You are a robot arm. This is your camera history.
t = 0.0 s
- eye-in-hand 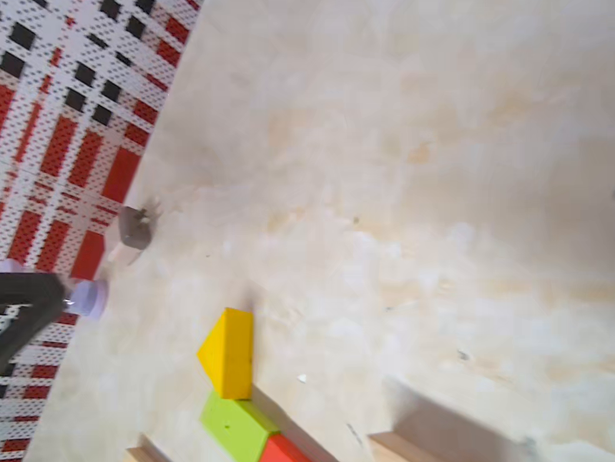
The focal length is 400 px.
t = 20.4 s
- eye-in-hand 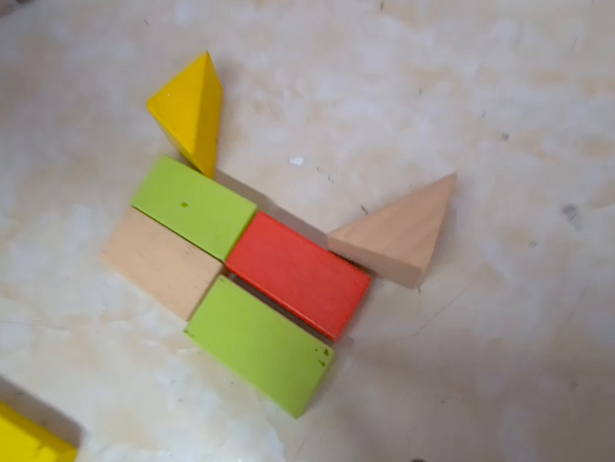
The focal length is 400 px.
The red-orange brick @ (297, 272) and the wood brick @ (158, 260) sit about 6.6 cm from each other.
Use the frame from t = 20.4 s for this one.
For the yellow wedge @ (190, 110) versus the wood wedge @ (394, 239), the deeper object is the yellow wedge.
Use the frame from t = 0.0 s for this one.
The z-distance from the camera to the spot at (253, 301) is 29.5 cm.
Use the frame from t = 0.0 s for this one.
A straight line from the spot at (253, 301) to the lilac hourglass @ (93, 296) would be 23.1 cm long.
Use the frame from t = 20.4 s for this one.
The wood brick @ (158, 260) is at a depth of 18.1 cm.
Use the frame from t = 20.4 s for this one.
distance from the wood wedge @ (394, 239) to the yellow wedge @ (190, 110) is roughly 11.2 cm
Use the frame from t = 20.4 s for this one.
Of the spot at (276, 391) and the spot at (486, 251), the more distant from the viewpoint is the spot at (486, 251).
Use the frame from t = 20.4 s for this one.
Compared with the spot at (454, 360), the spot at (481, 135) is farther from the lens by 3.8 cm.
